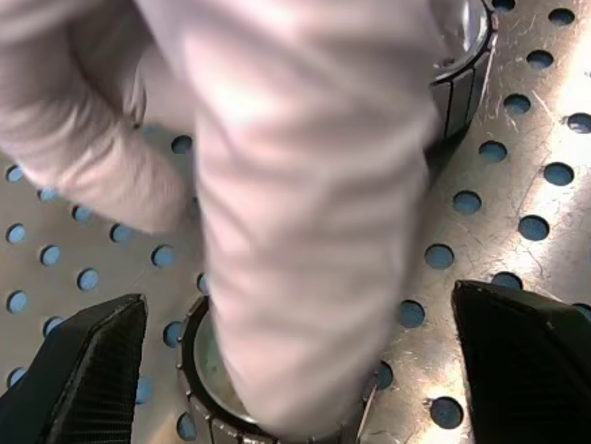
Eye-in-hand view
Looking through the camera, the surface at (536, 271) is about 0.122 m away.
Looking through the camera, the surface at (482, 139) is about 0.138 m away.
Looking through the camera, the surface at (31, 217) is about 0.152 m away.
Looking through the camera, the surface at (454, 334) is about 0.119 m away.
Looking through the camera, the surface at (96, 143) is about 0.098 m away.
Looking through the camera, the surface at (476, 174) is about 0.134 m away.
